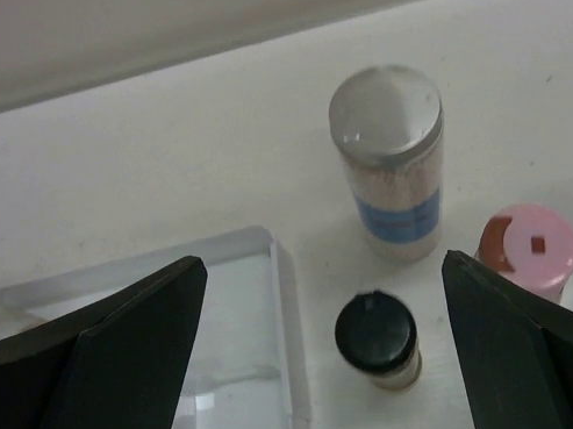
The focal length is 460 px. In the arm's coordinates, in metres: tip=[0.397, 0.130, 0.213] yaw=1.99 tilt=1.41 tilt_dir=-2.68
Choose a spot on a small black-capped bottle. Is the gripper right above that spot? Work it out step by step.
Small black-capped bottle: pixel (377, 342)
Going straight down, the gripper lands at: (369, 335)
Gap right in the picture ~ 0.004 m
Gap up in the picture ~ -0.004 m
Picture right, in the arm's axes = (cos(yaw), sin(yaw)) = (cos(1.99), sin(1.99)) = (-0.407, 0.913)
Picture up, in the arm's axes = (-sin(yaw), cos(yaw)) = (-0.913, -0.407)
Move = gap right * picture right + gap up * picture up = 0.004 * (-0.407, 0.913) + (-0.004) * (-0.913, -0.407) = (0.002, 0.005) m
New position = tip + move = (0.397, 0.130) + (0.002, 0.005) = (0.399, 0.135) m
Distance to move = sqrt(0.002**2 + 0.005**2) = 0.005 m
Lined up (within 0.02 m)? 0.005 < 0.02, so yes
